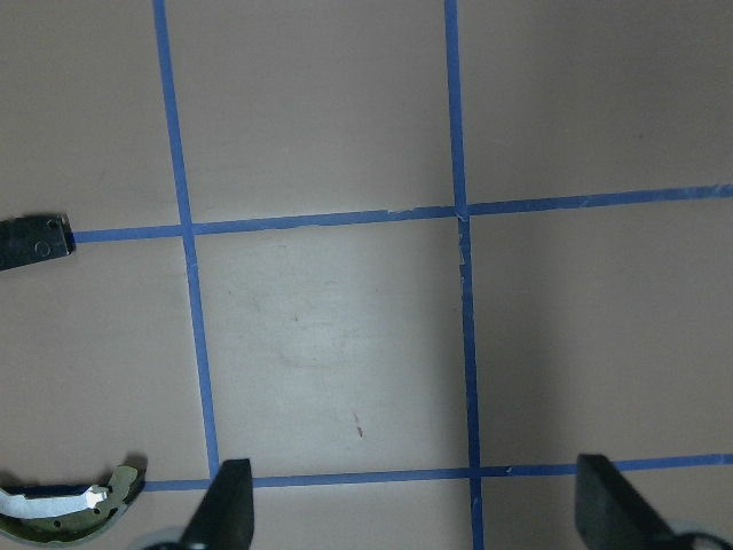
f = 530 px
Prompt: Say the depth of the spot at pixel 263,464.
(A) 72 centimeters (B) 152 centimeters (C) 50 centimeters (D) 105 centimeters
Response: C

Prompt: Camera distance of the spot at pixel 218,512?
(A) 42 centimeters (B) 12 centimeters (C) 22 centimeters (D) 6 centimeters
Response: B

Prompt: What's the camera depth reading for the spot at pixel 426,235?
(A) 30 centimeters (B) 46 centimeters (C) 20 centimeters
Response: B

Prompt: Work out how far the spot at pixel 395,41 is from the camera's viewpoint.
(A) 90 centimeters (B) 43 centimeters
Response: B

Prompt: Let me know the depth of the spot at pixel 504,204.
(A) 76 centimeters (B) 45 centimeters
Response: B

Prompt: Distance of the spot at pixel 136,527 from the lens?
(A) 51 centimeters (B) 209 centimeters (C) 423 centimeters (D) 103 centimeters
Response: A

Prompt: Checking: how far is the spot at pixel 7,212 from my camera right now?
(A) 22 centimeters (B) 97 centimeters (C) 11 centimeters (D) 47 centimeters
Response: D

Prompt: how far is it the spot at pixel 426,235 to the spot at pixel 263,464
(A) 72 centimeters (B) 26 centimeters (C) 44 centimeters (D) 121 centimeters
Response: B

